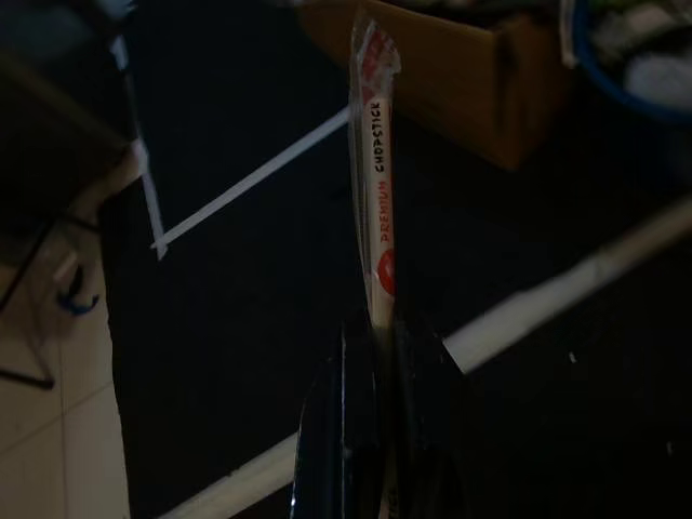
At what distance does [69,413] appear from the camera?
1.07m

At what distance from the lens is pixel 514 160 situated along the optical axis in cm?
76.8

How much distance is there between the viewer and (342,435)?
68 mm

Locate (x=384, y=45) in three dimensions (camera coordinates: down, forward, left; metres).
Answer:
(-0.058, 0.124, -0.011)

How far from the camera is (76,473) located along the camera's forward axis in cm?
98.0

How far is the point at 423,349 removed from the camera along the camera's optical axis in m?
0.08

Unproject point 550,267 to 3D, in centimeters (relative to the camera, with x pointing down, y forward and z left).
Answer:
(2.5, 68.5, -32.1)

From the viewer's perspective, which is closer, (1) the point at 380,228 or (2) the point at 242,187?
(1) the point at 380,228

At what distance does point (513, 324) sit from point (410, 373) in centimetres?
65.5

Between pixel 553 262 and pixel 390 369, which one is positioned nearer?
pixel 390 369

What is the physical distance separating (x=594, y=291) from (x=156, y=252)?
3.343 feet

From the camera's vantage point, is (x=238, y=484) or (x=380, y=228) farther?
(x=238, y=484)

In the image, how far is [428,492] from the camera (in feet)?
0.21

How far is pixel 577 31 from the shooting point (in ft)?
1.76

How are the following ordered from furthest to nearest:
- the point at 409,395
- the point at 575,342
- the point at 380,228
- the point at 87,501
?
the point at 87,501 > the point at 575,342 > the point at 380,228 > the point at 409,395

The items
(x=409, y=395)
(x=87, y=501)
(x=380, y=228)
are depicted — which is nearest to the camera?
(x=409, y=395)

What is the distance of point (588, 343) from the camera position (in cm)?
62.0

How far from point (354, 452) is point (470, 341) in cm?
67.2

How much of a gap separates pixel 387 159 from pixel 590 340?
629mm

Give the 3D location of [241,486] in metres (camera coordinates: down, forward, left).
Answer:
(0.419, 0.782, 0.186)

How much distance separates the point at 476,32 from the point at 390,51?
1.660 ft

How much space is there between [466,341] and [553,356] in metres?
0.13

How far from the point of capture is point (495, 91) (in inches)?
24.39
